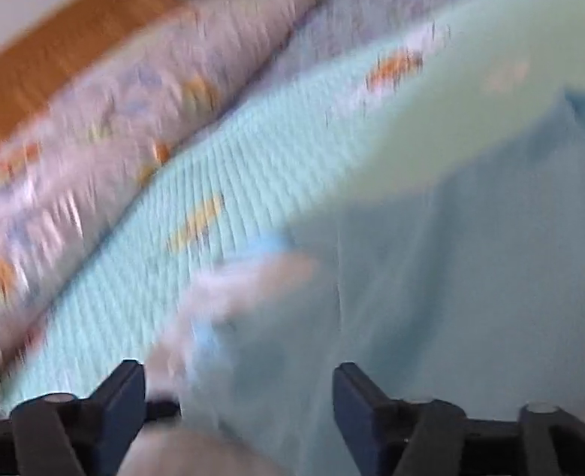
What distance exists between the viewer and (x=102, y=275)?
31.20 inches

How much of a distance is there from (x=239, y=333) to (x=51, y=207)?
607 mm

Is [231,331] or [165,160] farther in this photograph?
[165,160]

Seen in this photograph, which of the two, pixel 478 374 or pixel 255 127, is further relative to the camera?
pixel 255 127

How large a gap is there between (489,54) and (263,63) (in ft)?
2.90

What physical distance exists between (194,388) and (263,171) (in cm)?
35.5

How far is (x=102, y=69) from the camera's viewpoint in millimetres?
1203

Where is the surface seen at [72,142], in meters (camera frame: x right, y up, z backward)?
(-0.407, 0.179, -0.979)

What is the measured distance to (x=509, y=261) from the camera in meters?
0.27

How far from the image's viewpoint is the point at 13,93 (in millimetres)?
1384

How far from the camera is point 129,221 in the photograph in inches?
36.52

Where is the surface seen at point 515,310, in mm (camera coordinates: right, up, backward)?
(104, -33, -245)

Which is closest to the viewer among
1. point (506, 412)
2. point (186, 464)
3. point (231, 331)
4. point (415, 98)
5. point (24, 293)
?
point (506, 412)

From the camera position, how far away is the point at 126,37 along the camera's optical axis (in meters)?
1.68

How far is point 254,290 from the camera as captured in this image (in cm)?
43.5

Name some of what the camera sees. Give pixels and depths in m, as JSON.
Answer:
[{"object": "blue fabric", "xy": [480, 276], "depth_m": 0.277}]

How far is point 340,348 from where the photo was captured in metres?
0.31

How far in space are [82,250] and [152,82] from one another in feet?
1.36
